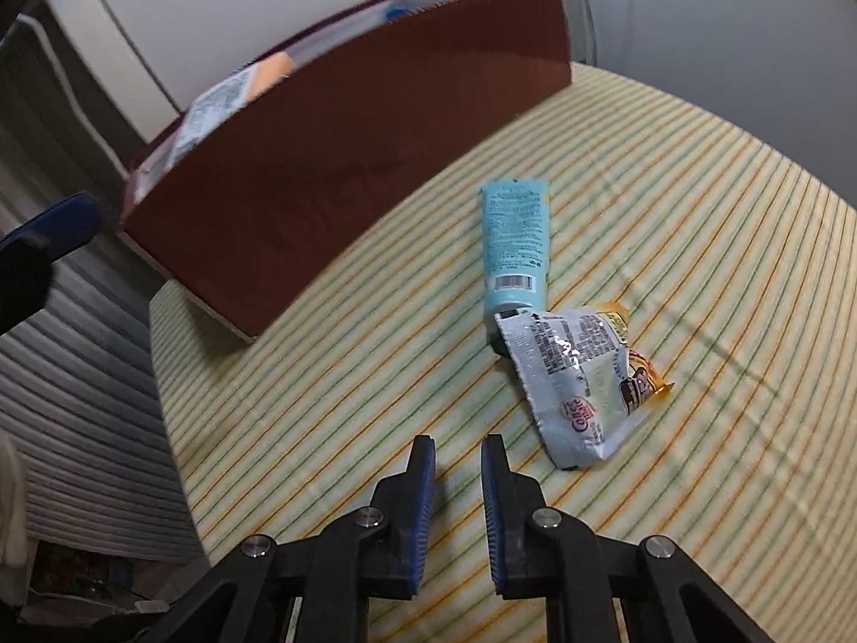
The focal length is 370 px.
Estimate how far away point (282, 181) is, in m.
0.148
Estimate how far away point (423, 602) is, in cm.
11.7
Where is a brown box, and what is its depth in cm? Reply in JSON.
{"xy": [348, 133], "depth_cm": 15.6}
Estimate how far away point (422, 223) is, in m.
0.198
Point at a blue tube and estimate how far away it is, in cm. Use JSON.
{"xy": [515, 247], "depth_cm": 15.8}
